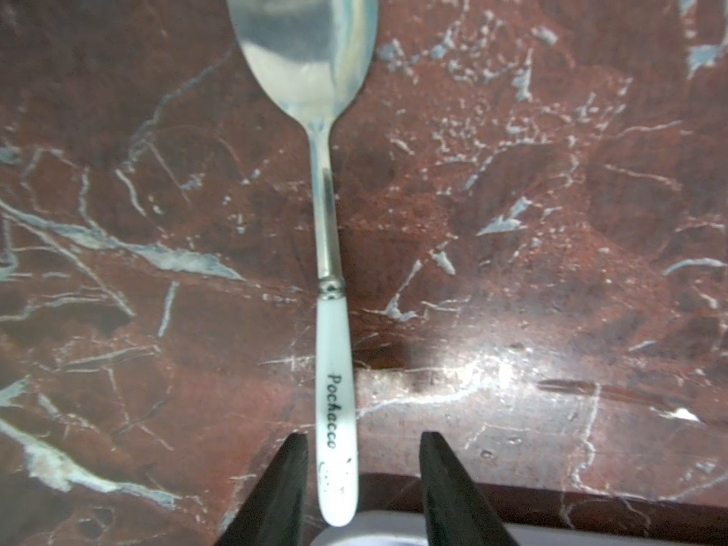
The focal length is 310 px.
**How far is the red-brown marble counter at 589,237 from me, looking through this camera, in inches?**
About 3.7 inches

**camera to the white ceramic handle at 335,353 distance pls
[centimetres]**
About 9.8 centimetres

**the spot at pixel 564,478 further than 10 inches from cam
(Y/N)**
N

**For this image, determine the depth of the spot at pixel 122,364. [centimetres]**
About 11.5 centimetres

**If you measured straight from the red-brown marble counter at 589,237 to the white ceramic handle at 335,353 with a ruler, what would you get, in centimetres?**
About 8.6 centimetres

